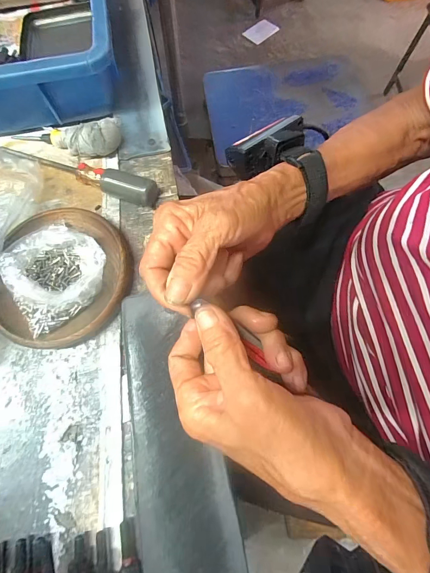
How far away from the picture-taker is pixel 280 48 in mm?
1205

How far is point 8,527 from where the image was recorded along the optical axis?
0.220m

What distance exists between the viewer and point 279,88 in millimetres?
984

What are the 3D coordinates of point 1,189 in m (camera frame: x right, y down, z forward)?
(-0.208, -0.095, 0.283)

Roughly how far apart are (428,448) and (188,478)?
0.163 metres

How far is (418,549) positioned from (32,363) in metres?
0.250

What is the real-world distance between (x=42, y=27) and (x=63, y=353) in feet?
1.273

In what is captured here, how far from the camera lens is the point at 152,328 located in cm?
24.2

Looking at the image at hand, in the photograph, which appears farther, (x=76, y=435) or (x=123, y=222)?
(x=123, y=222)

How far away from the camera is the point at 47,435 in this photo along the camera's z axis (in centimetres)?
23.4

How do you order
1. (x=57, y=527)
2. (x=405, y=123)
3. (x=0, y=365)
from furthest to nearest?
(x=405, y=123), (x=0, y=365), (x=57, y=527)

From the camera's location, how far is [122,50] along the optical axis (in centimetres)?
31.6

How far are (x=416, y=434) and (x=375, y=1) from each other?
1656 mm

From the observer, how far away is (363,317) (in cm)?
28.6

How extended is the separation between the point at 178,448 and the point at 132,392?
0.152 feet

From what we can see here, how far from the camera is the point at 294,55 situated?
119.7cm

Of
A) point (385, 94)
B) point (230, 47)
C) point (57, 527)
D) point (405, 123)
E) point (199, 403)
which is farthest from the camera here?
point (230, 47)

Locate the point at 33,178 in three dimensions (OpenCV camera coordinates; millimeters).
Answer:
(-179, -107, 285)

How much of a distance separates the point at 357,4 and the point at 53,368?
1.698m

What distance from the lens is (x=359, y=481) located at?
0.155m

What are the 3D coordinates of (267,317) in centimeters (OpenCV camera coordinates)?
(3.0, 1.6, 19.2)

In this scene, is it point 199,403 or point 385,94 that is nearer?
point 199,403
